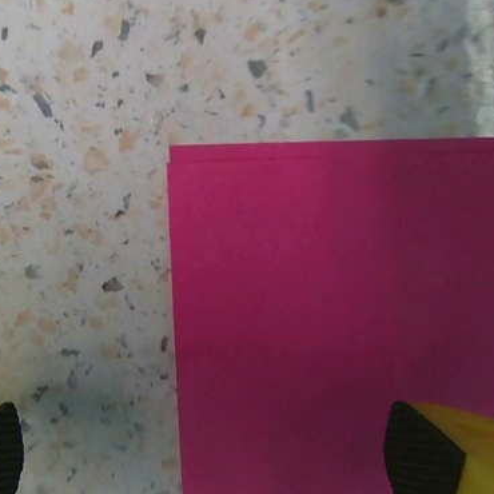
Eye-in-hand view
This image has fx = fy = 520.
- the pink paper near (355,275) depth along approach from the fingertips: 1.5 cm.
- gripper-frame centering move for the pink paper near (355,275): Right: 2.8 cm / up: 2.3 cm.
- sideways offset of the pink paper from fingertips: Right: 2.8 cm.
